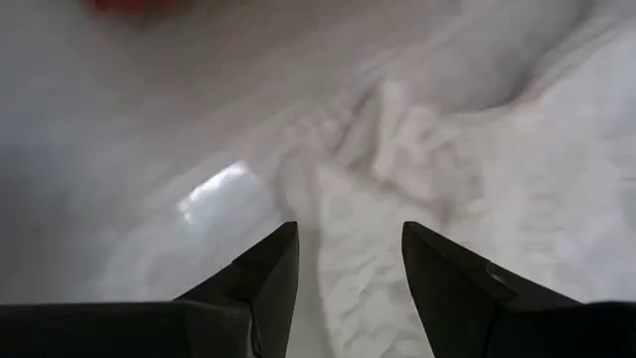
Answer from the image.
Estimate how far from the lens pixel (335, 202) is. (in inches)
Roughly 7.7 in.

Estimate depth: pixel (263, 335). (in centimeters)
I'd say 6.6 cm.

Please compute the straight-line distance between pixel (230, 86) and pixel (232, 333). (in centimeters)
Estimated: 17.4 cm.

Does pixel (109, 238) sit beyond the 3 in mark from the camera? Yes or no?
Yes.

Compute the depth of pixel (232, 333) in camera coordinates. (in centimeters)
The camera is 4.9 cm from pixel (232, 333).

